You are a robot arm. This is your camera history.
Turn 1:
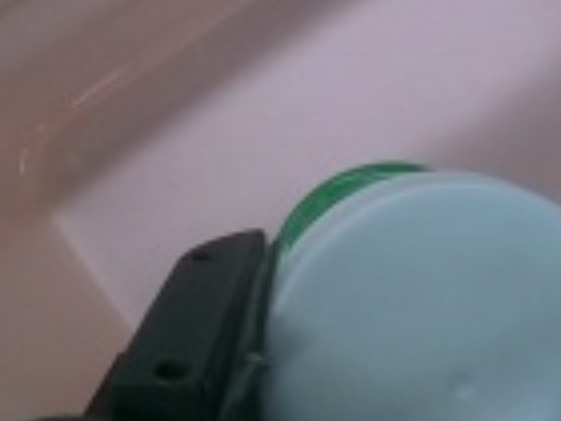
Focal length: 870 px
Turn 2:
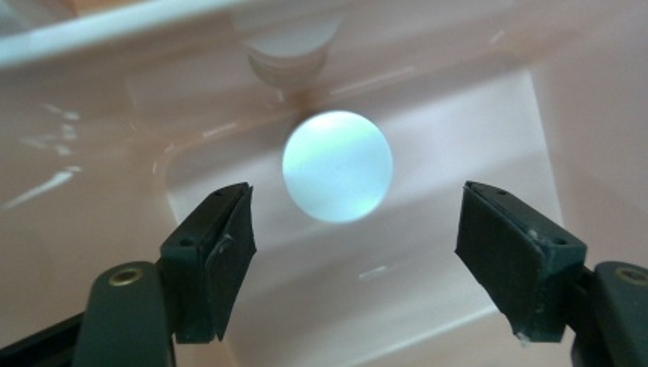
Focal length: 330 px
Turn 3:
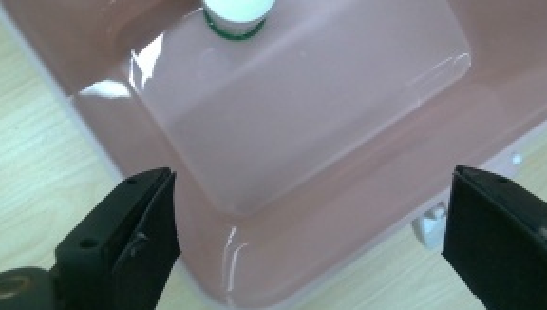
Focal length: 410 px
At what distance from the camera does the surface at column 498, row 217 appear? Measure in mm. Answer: 79
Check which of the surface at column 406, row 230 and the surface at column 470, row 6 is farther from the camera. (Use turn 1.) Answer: surface at column 470, row 6
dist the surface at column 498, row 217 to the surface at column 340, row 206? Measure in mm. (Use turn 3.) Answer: 126
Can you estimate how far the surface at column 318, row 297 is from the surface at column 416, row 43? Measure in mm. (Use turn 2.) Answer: 143
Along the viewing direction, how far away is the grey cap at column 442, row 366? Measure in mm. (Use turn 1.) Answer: 88
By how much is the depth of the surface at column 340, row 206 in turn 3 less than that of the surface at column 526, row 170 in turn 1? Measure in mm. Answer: 53
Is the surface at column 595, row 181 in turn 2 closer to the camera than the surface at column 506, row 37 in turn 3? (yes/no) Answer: Yes
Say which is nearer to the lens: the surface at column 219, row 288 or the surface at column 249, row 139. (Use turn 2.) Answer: surface at column 219, row 288
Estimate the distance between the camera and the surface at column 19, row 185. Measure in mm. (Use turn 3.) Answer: 251
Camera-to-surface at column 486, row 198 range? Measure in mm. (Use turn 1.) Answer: 88
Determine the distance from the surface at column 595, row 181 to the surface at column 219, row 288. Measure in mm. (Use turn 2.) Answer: 190
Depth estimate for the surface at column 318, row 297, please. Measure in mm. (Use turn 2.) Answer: 181
